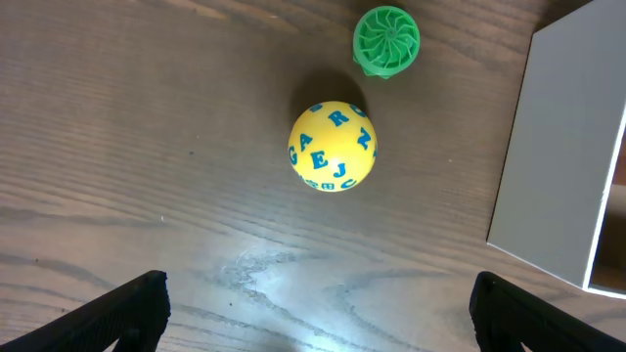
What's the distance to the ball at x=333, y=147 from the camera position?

about 20.8 centimetres

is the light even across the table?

no, there's a bright glare on the lower part and it's darker toward the top.

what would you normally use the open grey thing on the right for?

it looks like a box, so it'd be for holding or storing things.

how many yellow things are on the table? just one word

one

